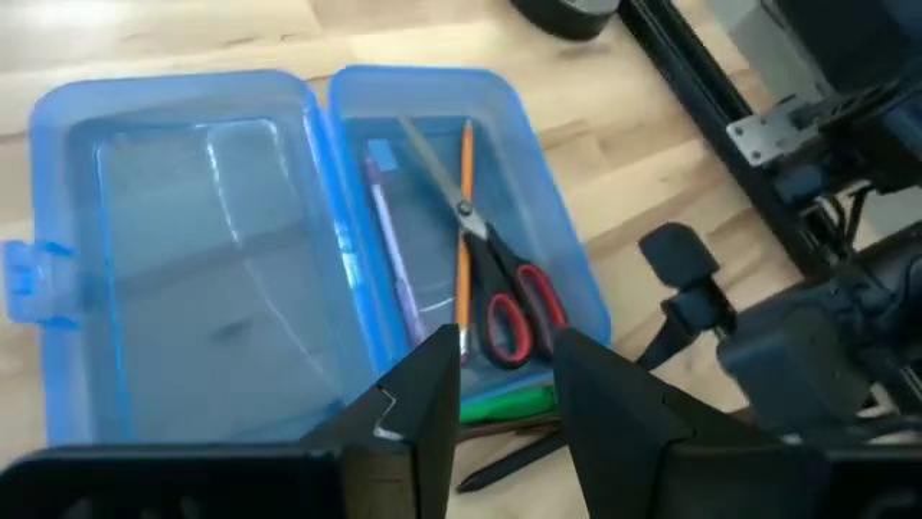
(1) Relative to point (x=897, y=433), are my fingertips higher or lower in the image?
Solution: Higher
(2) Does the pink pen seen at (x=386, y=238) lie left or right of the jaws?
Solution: left
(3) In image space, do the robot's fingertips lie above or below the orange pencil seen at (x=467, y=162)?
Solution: Below
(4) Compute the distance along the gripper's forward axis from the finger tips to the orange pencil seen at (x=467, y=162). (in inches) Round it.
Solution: 10
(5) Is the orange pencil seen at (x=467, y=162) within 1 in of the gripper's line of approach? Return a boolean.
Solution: True
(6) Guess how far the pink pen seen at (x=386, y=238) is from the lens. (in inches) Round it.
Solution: 12
